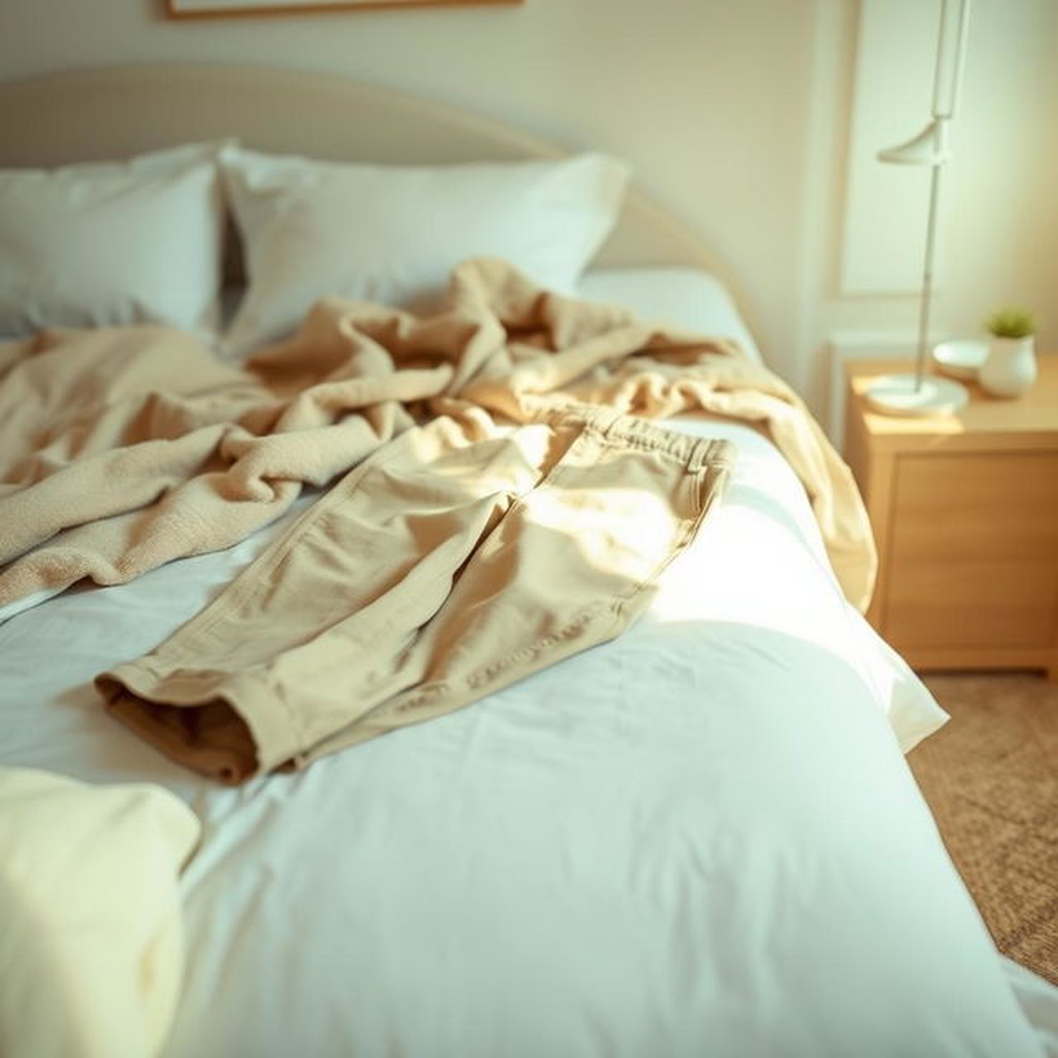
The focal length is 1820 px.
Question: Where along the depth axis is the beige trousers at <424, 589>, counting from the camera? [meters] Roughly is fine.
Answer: Estimated at 2.11m.

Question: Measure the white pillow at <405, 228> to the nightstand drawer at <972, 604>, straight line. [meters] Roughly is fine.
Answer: That's roughly 1.06m.

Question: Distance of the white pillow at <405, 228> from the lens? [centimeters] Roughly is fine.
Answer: 288cm or so.

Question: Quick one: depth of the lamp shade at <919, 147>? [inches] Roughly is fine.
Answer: It's roughly 107in from the lens.

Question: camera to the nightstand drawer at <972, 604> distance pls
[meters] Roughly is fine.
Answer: 2.83m.

